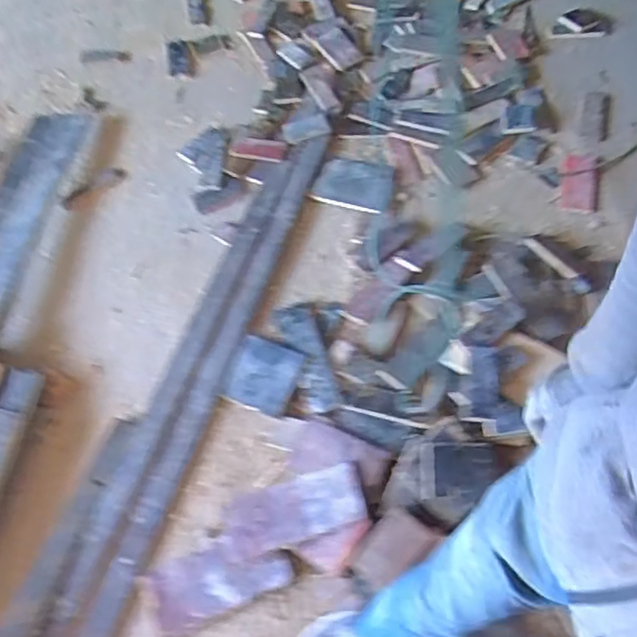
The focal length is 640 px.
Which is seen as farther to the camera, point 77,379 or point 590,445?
point 77,379

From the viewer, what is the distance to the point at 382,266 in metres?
1.769

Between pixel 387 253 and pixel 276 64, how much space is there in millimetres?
918

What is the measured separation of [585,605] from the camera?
0.560 m

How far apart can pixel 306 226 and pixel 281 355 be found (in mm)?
432

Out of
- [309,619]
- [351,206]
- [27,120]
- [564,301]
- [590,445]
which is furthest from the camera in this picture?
[27,120]

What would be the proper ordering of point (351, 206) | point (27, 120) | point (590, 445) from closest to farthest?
point (590, 445) < point (351, 206) < point (27, 120)

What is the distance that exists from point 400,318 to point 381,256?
208 mm

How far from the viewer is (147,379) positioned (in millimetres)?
1755

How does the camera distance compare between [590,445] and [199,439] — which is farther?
[199,439]

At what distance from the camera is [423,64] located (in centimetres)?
211.2

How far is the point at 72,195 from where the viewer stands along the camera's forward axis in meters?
2.069

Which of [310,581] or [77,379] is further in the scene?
[77,379]

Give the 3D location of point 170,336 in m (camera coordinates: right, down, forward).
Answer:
(-0.411, 0.051, 1.809)

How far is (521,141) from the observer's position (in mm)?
1885

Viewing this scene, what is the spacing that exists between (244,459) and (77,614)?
48.0 cm

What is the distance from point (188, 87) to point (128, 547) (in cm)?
151.4

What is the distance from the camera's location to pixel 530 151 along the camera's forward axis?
6.128 ft

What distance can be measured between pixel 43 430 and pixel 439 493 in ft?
3.252

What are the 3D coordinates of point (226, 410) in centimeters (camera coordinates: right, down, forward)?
(-23.3, 23.3, 165.0)

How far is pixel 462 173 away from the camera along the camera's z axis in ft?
6.278

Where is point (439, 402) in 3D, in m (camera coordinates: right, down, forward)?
(0.287, 0.197, 1.517)

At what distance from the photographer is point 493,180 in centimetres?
187.4
